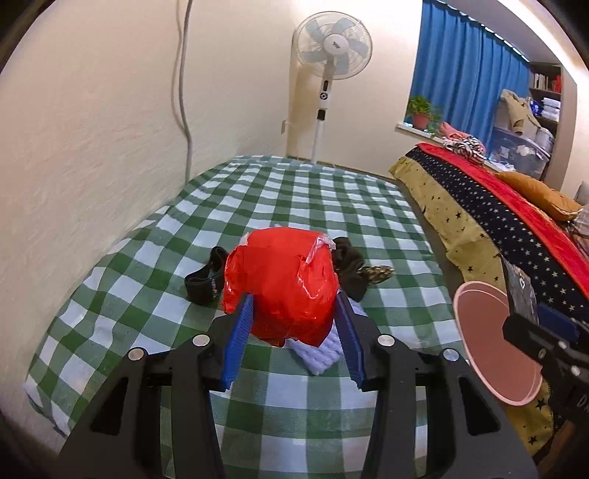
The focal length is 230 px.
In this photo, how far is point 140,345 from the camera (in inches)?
5.84

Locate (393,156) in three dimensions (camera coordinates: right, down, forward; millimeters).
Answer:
(725, -622, 1474)

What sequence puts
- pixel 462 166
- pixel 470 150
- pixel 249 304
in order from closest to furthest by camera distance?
1. pixel 249 304
2. pixel 462 166
3. pixel 470 150

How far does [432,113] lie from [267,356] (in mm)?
2085

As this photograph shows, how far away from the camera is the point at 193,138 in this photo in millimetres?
385

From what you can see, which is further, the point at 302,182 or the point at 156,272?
the point at 302,182

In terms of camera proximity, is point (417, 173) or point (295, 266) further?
point (417, 173)

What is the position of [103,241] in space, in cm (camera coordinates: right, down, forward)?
(-25.0, 0.1, 21.8)

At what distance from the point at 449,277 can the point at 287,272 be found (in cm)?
64.3

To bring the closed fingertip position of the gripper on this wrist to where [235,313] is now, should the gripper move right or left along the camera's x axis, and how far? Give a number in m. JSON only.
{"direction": "left", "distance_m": 0.026}

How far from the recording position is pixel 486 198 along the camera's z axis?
1.438ft

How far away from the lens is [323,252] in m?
0.128

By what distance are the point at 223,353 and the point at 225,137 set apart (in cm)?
57.6

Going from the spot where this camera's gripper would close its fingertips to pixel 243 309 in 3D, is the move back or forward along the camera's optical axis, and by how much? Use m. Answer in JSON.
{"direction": "back", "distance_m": 0.029}

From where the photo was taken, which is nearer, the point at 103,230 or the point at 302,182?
the point at 103,230

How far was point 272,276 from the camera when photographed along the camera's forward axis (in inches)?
4.69

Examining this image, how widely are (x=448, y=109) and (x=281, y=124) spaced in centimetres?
177.9

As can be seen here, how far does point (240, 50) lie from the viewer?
0.418 m

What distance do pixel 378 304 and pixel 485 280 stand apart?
38.1cm

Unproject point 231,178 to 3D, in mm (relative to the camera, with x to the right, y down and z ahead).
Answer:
(-136, -135, 462)

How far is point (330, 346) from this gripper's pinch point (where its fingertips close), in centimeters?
7.8

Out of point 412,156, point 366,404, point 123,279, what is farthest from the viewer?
point 412,156

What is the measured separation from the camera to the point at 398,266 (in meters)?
0.296

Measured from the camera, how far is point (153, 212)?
32.4 cm

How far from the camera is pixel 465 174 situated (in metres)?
0.552

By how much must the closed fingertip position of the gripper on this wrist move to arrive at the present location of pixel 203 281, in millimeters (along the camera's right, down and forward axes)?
(-87, 4, 74)

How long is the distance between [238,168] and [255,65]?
0.372 meters
